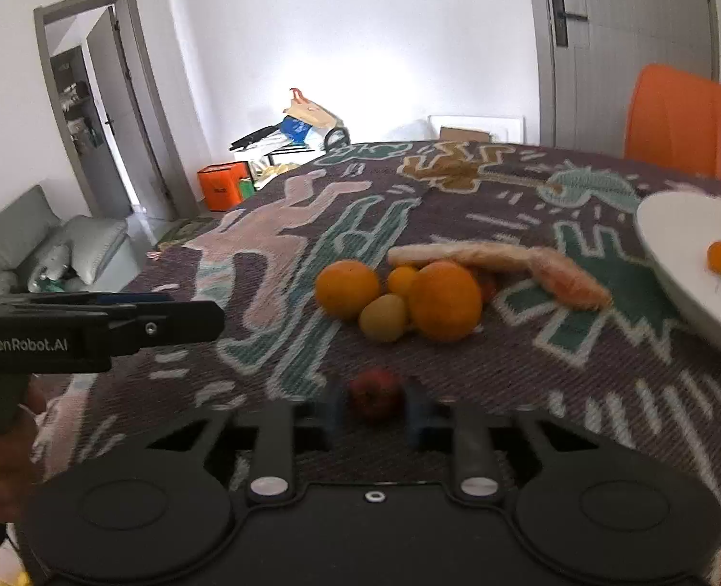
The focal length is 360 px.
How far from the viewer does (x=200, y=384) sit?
19.5 centimetres

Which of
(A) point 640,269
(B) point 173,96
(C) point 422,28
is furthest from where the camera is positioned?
(B) point 173,96

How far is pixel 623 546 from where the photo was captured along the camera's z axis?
32 mm

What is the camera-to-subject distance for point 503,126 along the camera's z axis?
142.5 centimetres

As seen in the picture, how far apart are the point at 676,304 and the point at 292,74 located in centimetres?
213.8

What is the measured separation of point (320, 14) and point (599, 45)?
1.37m

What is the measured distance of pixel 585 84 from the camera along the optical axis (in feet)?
3.67

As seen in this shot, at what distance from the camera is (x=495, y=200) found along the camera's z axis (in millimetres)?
307

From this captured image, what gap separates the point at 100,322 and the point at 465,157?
42.3cm

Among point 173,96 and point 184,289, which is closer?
point 184,289

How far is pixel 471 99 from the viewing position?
4.743ft

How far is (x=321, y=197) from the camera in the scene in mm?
390

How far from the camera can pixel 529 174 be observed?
337 millimetres

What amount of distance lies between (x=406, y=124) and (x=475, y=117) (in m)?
0.37

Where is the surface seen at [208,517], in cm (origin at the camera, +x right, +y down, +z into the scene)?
(-2.5, 3.6, 4.5)

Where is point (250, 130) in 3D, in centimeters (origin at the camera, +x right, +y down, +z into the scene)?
(-74.8, -109.4, 215.9)

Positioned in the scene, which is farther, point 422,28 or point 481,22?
point 422,28

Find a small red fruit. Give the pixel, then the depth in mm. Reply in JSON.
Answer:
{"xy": [376, 395], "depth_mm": 132}
